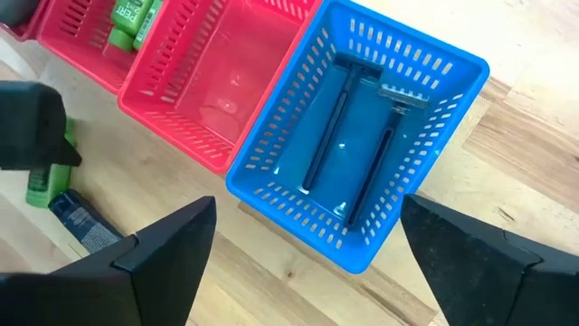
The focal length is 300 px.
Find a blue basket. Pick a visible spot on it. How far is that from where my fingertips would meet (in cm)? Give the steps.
Where the fingertips would meet: at (316, 213), depth: about 10.9 cm
Blue basket: at (270, 196), depth: about 22.7 cm
Ahead = object depth - fingertip depth = 22.7 - 10.9 = 11.8 cm
Right of the fingertips: about -2.4 cm
Down from the fingertips: about 0.7 cm
Total distance = sqrt(ahead^2 + right^2 + down^2) = sqrt(11.8^2 + (-2.4)^2 + 0.7^2) = 12.1 cm
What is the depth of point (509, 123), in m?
0.220
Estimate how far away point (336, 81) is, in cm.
25.2
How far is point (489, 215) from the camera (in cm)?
22.3
